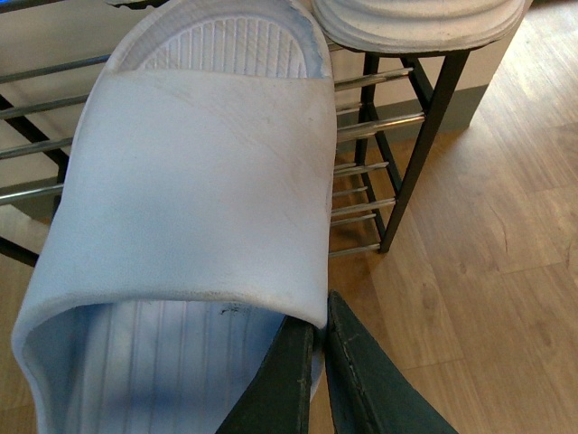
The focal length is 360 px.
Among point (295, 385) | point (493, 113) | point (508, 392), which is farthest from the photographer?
point (493, 113)

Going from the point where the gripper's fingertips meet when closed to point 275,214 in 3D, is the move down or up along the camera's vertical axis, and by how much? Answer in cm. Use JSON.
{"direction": "up", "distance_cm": 2.4}

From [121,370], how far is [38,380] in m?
0.025

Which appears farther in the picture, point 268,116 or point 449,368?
point 449,368

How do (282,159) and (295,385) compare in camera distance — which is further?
(282,159)

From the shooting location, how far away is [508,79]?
0.803 m

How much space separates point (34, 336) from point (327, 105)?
10.5 cm

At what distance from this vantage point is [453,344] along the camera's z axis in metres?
0.569

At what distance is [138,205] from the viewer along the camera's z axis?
8.4 centimetres

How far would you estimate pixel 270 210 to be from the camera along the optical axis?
0.087 m

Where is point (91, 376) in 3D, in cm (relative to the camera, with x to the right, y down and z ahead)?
(-5.8, 4.6, 10.5)

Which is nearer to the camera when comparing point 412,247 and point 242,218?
point 242,218

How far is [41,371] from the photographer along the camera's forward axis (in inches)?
3.52

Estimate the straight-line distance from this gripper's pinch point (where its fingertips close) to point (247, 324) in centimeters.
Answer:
3.2

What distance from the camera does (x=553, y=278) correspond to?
1.966 ft

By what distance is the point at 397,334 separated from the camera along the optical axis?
58.3cm

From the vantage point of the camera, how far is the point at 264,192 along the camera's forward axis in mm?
89

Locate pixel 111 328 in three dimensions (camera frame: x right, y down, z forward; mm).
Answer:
(-56, 34, 112)

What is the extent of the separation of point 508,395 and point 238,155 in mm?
620

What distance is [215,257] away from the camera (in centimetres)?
7.7

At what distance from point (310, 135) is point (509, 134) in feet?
2.588

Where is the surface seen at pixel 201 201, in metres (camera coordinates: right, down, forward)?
(-0.020, -0.005, 0.084)

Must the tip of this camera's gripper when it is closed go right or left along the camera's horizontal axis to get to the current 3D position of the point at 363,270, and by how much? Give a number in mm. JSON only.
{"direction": "right", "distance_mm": 123}

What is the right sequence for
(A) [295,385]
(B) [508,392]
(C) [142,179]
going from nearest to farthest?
(A) [295,385] < (C) [142,179] < (B) [508,392]

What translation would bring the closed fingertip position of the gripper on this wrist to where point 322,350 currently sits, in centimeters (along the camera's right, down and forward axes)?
(0.0, 0.8, -1.6)

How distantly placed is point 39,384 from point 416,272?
609 millimetres

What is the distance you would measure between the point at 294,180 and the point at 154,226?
3.6 centimetres
